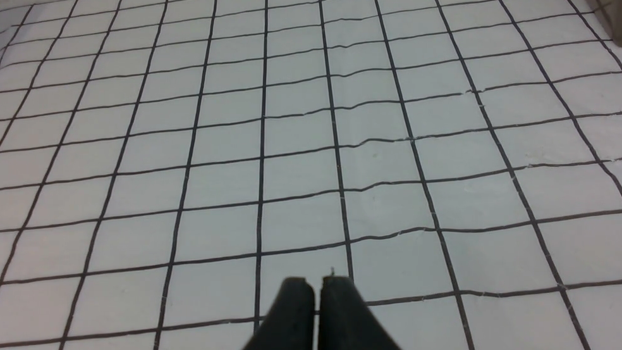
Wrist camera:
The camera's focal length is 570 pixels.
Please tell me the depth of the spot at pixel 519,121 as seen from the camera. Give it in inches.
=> 14.0 inches.
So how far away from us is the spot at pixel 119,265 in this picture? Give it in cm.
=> 31.1 centimetres from the camera.
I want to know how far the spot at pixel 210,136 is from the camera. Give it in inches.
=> The depth is 15.1 inches.
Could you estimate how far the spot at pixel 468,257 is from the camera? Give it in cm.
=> That's 28.6 centimetres.
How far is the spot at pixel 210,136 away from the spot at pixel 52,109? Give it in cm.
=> Somewhere around 13.9 centimetres.
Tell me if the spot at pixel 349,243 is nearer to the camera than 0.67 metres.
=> yes
